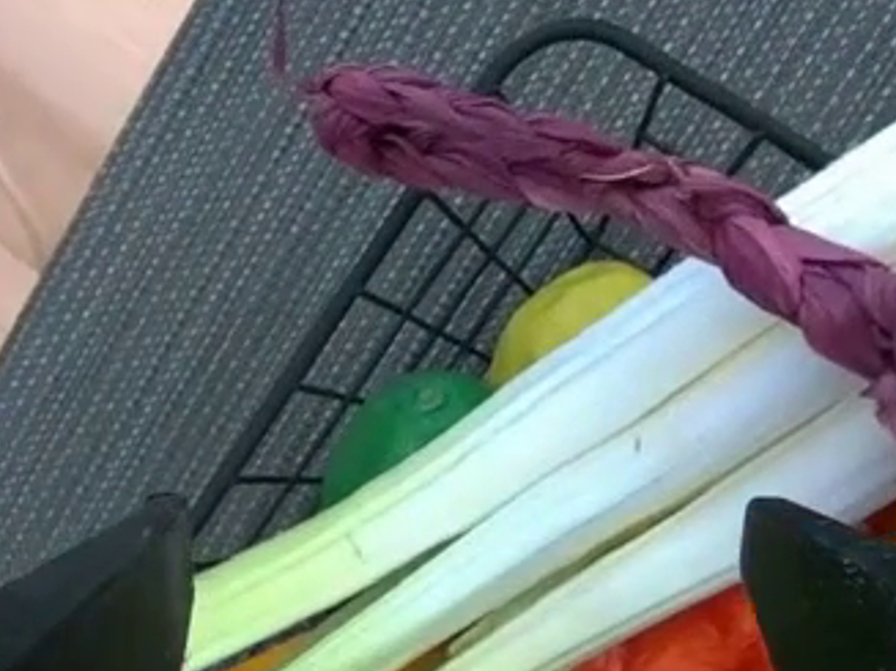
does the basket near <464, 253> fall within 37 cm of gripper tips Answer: yes
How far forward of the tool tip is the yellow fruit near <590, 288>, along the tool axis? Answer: 6.4 in
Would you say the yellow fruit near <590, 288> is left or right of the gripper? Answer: right
